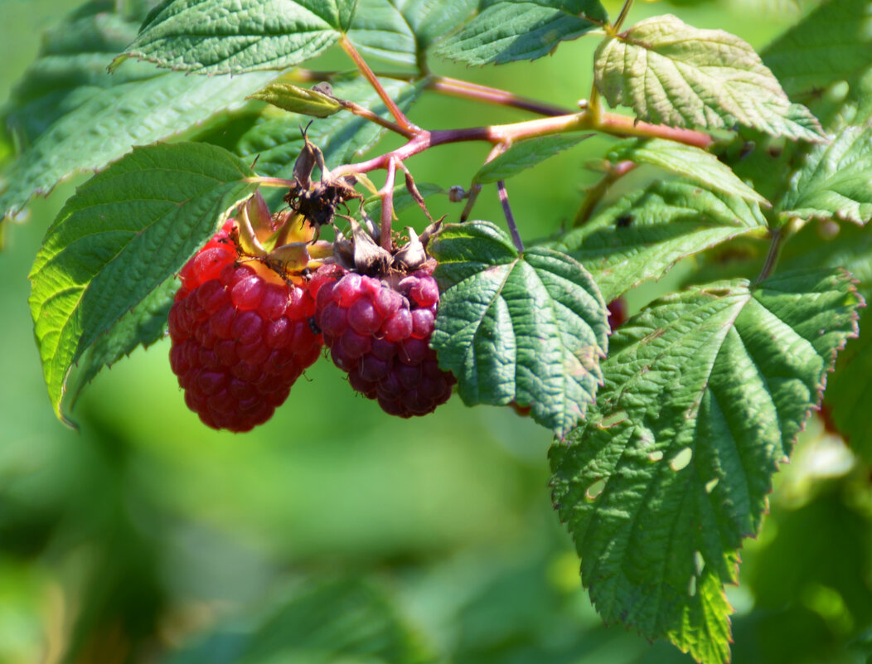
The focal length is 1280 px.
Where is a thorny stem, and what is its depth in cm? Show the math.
Position in the image: (530, 132)
Edge pixels: (333, 171), (707, 134)
Span in pixels = √((707 - 333)² + (171 - 134)²) = 376 px
Physical span ≈ 4.6 cm
Depth = focal length × physical span / span in pixels = 1280 × 4.6 / 376 = 15.7 cm
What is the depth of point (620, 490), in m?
0.14
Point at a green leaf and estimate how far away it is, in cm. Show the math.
Position in the image: (123, 250)
Edge pixels: (43, 368), (207, 146)
Span in pixels = √((207 - 43)² + (368 - 146)²) = 276 px
Physical span ≈ 3.1 cm
Depth = focal length × physical span / span in pixels = 1280 × 3.1 / 276 = 14.4 cm
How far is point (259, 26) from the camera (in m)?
0.15
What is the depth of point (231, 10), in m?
0.14
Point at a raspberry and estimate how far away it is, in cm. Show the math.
Position in the image: (237, 336)
Edge pixels: (229, 222), (248, 430)
Span in pixels = √((248 - 229)² + (430 - 222)²) = 209 px
Physical span ≈ 2.4 cm
Depth = focal length × physical span / span in pixels = 1280 × 2.4 / 209 = 14.7 cm
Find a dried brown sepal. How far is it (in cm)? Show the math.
Position in the image: (320, 190)
Edge pixels: (303, 133), (330, 223)
Span in pixels = √((330 - 303)² + (223 - 133)²) = 94 px
Physical span ≈ 1.0 cm
Depth = focal length × physical span / span in pixels = 1280 × 1.0 / 94 = 13.6 cm
